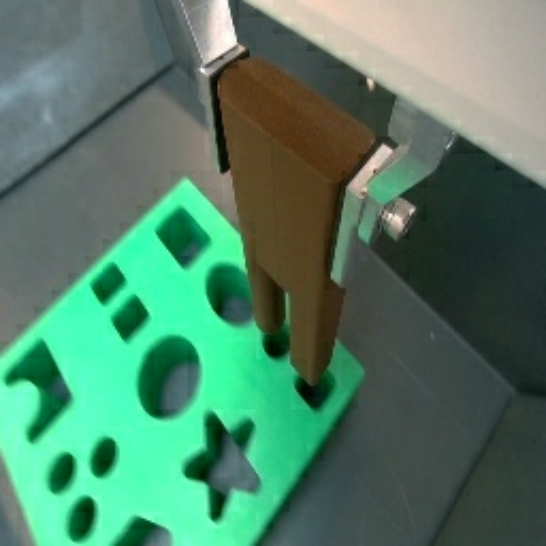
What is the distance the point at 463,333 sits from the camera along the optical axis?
312mm

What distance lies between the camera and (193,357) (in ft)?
1.02

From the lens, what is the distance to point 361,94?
280 mm

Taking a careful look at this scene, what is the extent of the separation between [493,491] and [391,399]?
3.39 inches

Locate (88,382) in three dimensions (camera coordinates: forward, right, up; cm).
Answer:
(27.5, -14.8, -6.9)

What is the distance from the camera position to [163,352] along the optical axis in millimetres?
299

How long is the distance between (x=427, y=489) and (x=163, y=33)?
546mm

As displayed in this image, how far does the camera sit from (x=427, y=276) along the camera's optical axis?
1.046ft

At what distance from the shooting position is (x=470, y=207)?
0.842ft

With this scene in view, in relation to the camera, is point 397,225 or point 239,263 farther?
point 239,263

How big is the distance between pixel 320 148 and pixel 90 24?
501 mm

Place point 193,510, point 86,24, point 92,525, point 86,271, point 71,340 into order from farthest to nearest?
point 86,24, point 86,271, point 71,340, point 92,525, point 193,510

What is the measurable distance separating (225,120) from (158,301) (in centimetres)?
19.7

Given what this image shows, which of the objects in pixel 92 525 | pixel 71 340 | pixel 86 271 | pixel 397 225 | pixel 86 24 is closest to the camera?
pixel 397 225

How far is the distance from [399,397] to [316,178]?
0.790 feet

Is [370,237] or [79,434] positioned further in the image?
[79,434]

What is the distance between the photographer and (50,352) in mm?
309

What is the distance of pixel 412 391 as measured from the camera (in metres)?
0.30

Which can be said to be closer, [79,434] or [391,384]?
[79,434]

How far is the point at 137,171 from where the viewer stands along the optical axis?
0.43 m

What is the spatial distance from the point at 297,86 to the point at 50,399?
291 millimetres

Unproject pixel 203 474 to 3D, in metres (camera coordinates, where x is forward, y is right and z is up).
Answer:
(0.276, -0.053, -0.126)

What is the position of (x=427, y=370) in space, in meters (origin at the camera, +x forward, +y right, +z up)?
(0.307, 0.149, -0.068)
